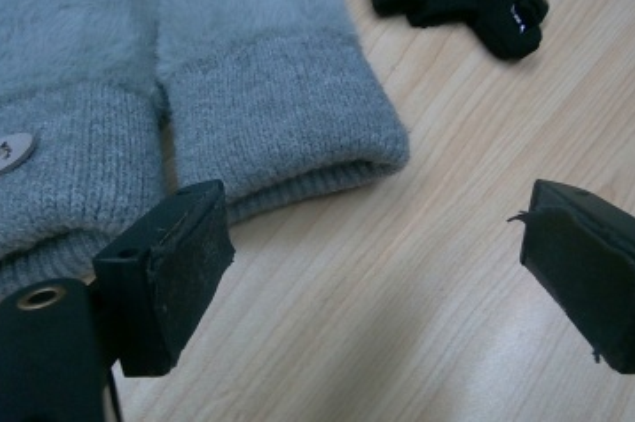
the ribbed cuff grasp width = 8 cm
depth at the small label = 13 cm
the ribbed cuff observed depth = 14 cm
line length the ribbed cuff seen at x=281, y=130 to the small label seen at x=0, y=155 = 10 cm
